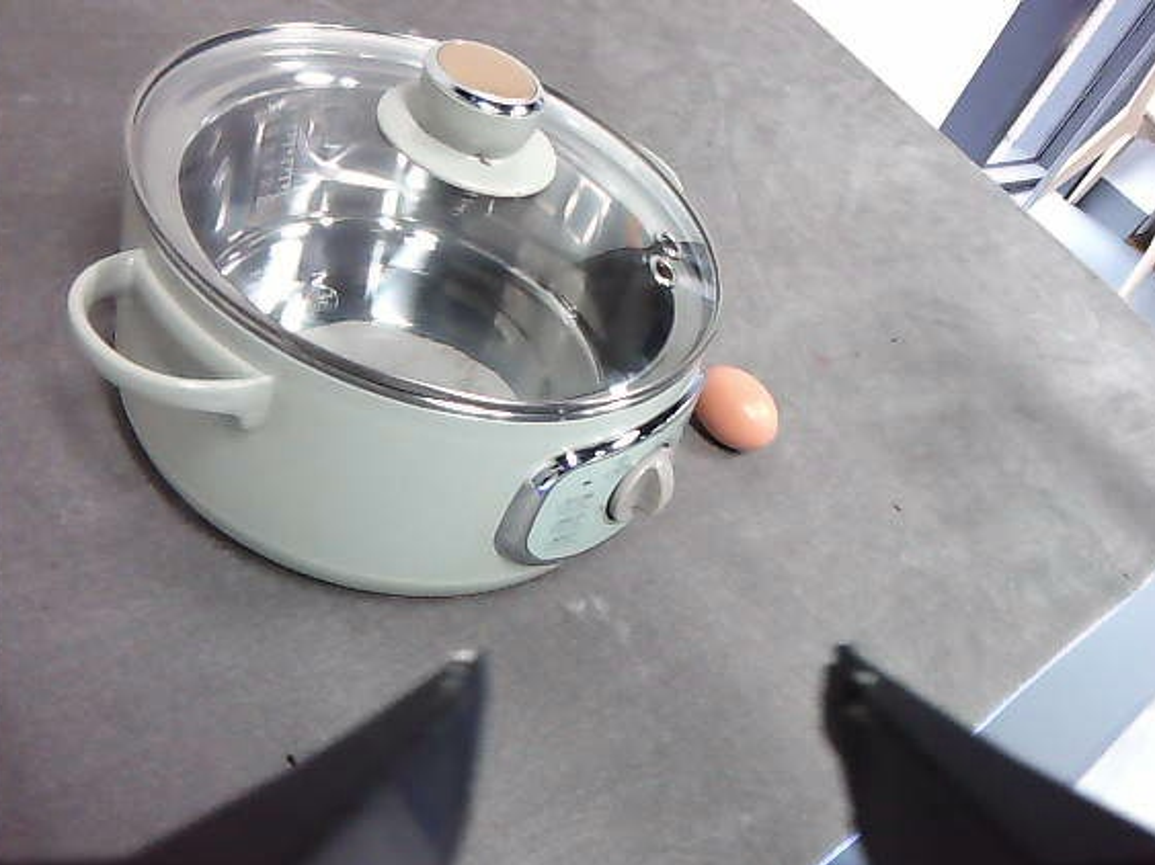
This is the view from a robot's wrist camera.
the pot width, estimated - 0.222 m
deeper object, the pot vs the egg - the egg
